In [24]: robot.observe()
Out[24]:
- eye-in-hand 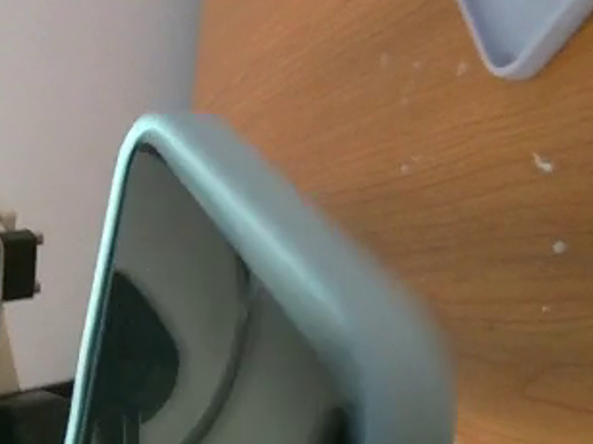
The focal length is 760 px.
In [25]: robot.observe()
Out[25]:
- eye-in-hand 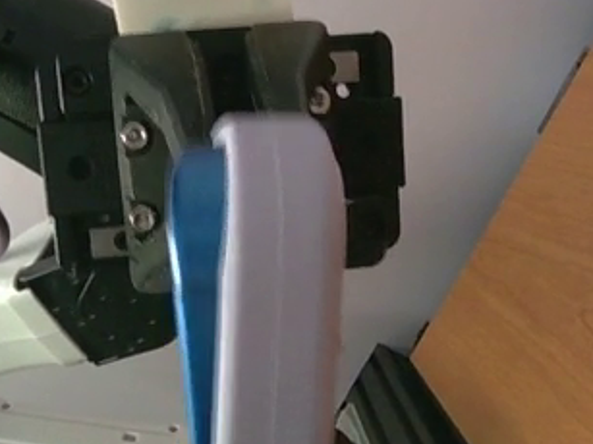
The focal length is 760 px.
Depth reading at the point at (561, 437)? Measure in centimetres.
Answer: The point at (561, 437) has a depth from the camera of 44.2 centimeters.
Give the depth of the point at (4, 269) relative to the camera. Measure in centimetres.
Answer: Relative to the camera, the point at (4, 269) sits at a depth of 35.1 centimeters.
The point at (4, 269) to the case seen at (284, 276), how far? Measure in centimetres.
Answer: The actual distance between the point at (4, 269) and the case seen at (284, 276) is close to 30.9 centimeters.
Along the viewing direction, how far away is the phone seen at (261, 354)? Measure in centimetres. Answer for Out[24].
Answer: The camera's distance to the phone seen at (261, 354) comes out to 9.4 centimeters.
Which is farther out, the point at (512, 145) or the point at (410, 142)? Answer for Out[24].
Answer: Between the point at (512, 145) and the point at (410, 142), the one lying at greater depth is the point at (410, 142).
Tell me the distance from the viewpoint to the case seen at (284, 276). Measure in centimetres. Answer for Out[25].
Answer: The z-distance from the camera to the case seen at (284, 276) is 7.4 centimeters.
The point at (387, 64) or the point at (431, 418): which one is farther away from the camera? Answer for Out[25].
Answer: In terms of distance to the camera, between the point at (387, 64) and the point at (431, 418) the larger belongs to the point at (431, 418).
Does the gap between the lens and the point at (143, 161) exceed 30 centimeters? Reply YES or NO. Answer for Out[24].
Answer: NO
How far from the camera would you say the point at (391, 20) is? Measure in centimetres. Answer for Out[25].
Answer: Seen from the camera, the point at (391, 20) lies at a depth of 70.3 centimeters.
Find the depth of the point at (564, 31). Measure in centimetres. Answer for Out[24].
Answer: The point at (564, 31) appears at a camera distance of 26.6 centimeters.
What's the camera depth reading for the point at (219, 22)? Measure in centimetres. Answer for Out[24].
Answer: From the lens, the point at (219, 22) is about 65.0 centimeters away.
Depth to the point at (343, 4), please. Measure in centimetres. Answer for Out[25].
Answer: In camera coordinates, the point at (343, 4) has a depth of 69.5 centimeters.
